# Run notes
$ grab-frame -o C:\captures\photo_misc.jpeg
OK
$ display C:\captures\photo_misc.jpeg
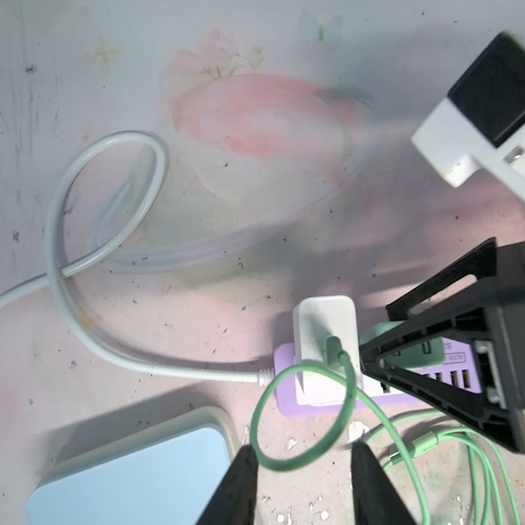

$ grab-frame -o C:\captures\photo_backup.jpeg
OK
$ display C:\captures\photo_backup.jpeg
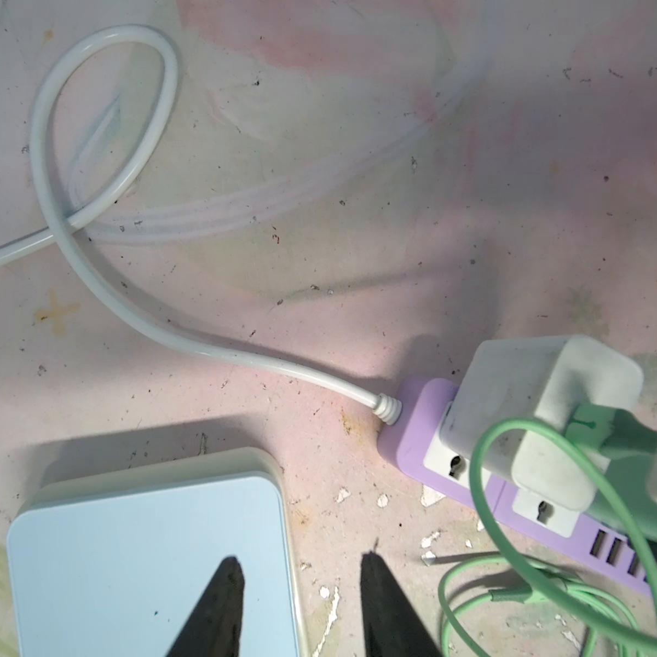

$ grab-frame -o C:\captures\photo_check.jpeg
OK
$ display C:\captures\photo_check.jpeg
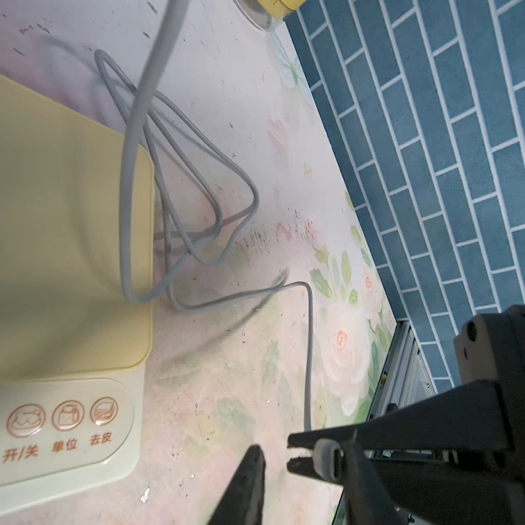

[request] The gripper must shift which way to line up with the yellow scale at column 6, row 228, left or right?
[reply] Left
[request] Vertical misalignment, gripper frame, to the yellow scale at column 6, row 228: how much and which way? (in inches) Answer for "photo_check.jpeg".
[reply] Up: 2.0 inches
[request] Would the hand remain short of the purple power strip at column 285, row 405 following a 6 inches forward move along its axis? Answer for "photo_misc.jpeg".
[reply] No
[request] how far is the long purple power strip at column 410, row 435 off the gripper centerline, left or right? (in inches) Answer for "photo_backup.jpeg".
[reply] Right: 2.1 inches
